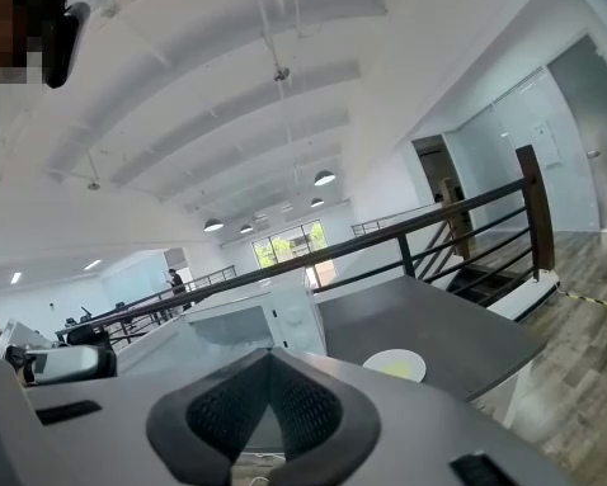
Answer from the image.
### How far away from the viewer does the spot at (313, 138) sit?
5.04 meters.

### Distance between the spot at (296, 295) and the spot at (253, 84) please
3.77 meters.

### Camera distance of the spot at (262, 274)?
1.15 meters.

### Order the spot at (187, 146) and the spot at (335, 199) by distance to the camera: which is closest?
The spot at (187, 146).

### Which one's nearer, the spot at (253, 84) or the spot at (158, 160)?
The spot at (253, 84).

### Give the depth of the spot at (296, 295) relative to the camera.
0.51 meters.

